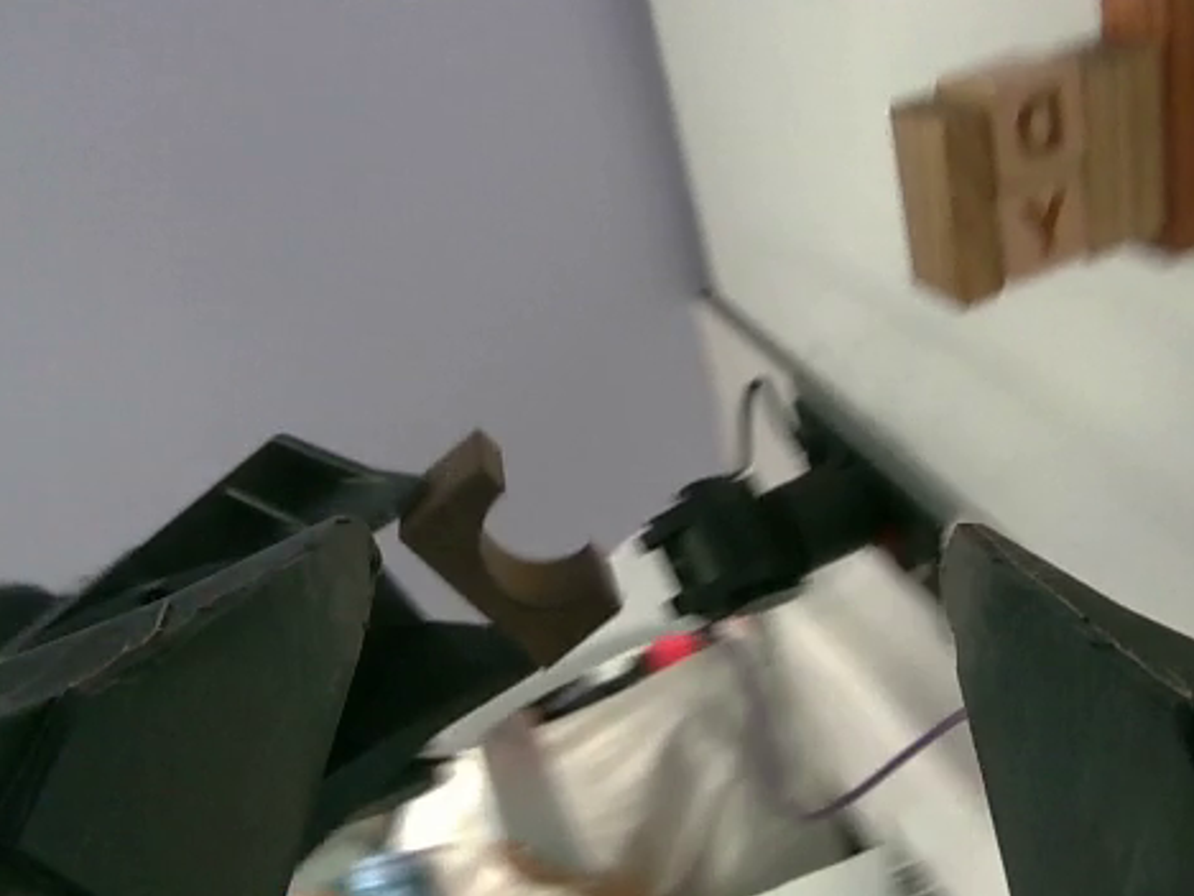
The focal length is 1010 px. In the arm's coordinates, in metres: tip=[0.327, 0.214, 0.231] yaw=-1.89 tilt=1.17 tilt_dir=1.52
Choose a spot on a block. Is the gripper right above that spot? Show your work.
Block: at (940, 139)
Going straight down, the gripper lands: right of the image
Offset right in the image ≈ -0.101 m
Offset up in the image ≈ -0.076 m
Image right, in the arm's axes = (cos(yaw), sin(yaw)) = (cos(-1.89), sin(-1.89)) = (-0.314, -0.949)
Image up, in the arm's axes = (-sin(yaw), cos(yaw)) = (0.949, -0.314)
Move = offset right × image right + offset up × image up = -0.101 × (-0.314, -0.949) + (-0.076) × (0.949, -0.314) = (-0.040, 0.120) m
Target = tip + move = (0.327, 0.214) + (-0.040, 0.120) = (0.287, 0.334) m
Distance to move = √((-0.040)² + 0.120²) = 0.126 m
Lined up (within 0.02 m)? 0.126 ≥ 0.02, so no
